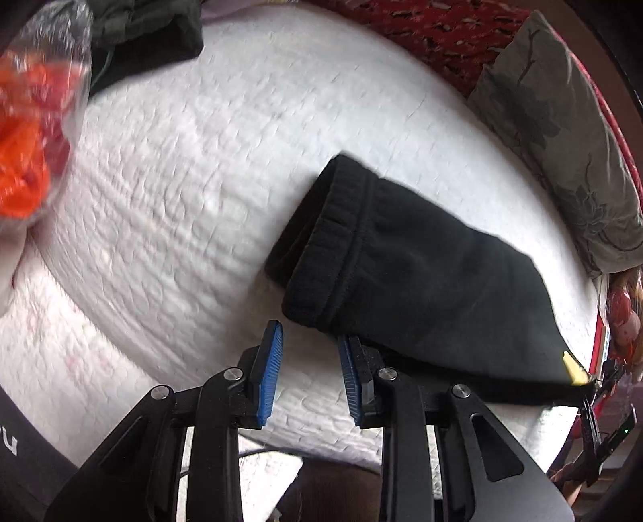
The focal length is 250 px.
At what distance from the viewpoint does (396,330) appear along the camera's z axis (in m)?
0.12

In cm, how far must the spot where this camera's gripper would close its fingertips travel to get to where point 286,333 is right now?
3.8

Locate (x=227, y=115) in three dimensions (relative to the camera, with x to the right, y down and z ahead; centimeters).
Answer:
(-7.0, -12.6, 17.5)

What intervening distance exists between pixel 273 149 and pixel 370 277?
0.12m

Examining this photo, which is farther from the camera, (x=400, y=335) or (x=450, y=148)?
(x=450, y=148)

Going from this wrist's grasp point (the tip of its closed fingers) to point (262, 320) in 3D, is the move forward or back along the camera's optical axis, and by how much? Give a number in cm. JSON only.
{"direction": "forward", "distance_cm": 3.1}

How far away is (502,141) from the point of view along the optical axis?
306mm

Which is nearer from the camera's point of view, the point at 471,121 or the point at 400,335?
the point at 400,335

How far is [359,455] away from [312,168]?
0.25 meters

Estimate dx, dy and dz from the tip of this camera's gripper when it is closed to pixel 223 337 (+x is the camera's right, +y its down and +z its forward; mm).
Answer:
(-60, 17, 30)

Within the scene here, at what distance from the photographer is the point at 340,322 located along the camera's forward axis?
11.5 cm

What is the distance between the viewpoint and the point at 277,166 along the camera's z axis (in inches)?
6.60

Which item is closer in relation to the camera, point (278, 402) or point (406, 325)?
point (406, 325)

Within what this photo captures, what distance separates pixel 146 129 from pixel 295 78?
0.16 metres

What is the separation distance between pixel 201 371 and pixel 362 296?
0.13m

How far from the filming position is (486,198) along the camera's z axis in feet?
0.77

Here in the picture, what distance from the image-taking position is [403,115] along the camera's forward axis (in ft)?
0.76

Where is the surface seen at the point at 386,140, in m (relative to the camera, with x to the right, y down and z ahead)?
(0.074, -0.118, 0.208)

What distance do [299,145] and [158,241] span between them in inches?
5.03

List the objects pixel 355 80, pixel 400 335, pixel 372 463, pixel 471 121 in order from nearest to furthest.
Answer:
pixel 400 335
pixel 372 463
pixel 355 80
pixel 471 121

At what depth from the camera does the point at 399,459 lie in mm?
41

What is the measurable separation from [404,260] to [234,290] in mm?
107

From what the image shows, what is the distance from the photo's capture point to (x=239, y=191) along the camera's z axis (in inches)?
6.29

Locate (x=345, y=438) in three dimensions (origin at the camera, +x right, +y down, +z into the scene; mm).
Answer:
(31, 148, 170)

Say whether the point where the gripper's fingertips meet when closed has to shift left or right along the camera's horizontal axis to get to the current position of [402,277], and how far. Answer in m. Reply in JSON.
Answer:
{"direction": "right", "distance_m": 0.049}

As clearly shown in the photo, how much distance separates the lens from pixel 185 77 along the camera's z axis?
186 mm

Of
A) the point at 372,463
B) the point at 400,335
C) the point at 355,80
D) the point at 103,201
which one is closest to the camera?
the point at 400,335
